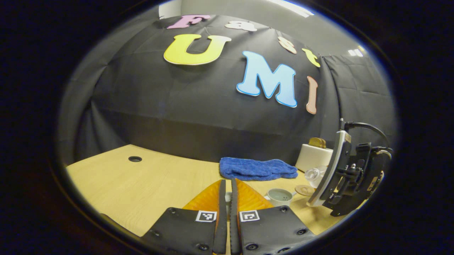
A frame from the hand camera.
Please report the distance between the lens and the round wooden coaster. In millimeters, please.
277 mm

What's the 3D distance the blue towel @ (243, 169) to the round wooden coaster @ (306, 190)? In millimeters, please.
271 mm

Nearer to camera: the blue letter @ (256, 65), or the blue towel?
The blue towel

